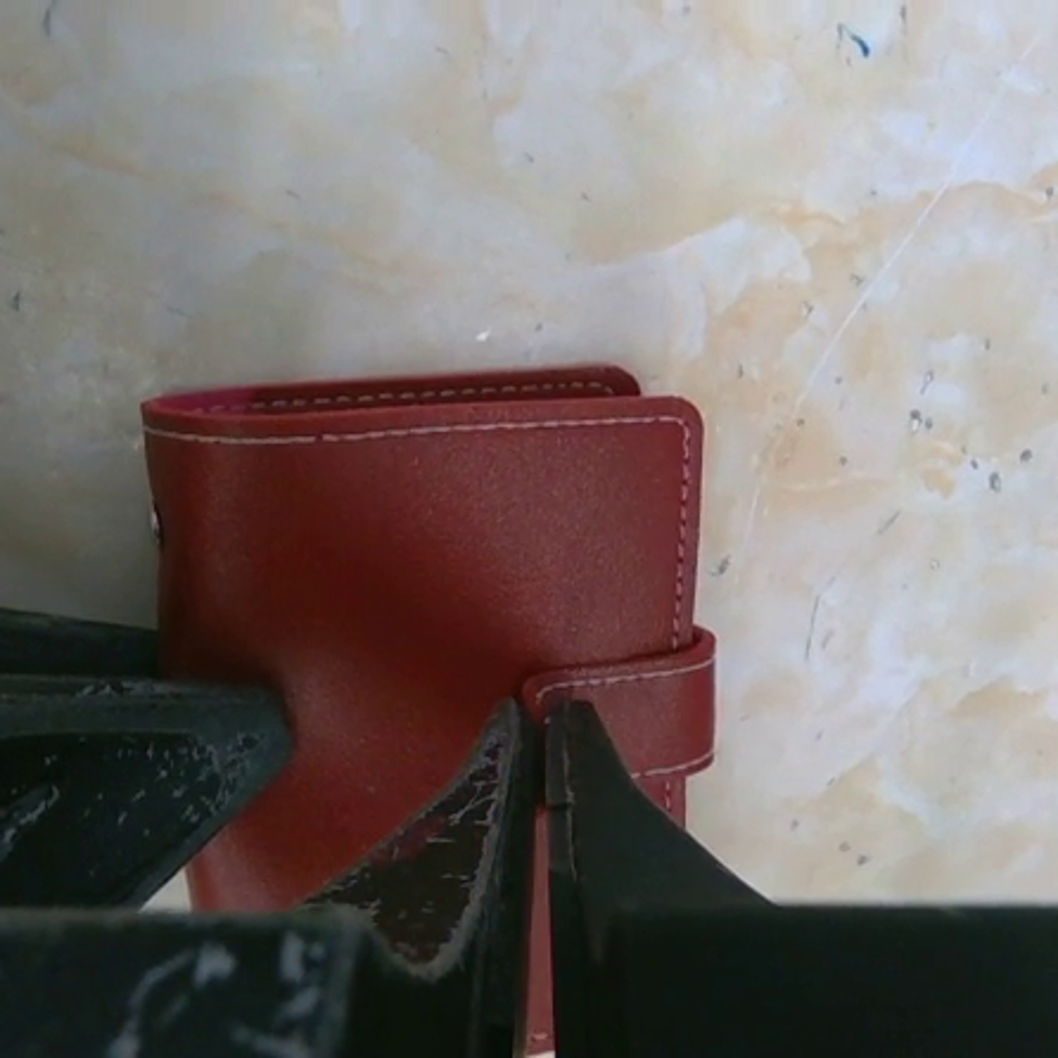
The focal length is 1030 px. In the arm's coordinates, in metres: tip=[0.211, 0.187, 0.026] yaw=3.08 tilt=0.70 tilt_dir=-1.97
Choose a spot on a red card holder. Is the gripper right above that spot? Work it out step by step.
Red card holder: at (430, 527)
Where the gripper would land: (516, 675)
Error right in the image ≈ -0.016 m
Error up in the image ≈ 0.028 m
Image right, in the arm's axes = (cos(yaw), sin(yaw)) = (cos(3.08), sin(3.08)) = (-0.998, 0.062)
Image up, in the arm's axes = (-sin(yaw), cos(yaw)) = (-0.062, -0.998)
Move = error right × image right + error up × image up = -0.016 × (-0.998, 0.062) + 0.028 × (-0.062, -0.998) = (0.014, -0.029) m
Goal = tip + move = (0.211, 0.187) + (0.014, -0.029) = (0.225, 0.158) m
Length of the move = √(0.014² + (-0.029)²) = 0.032 m
Lined up (within 0.02 m)? 0.032 ≥ 0.02, so no
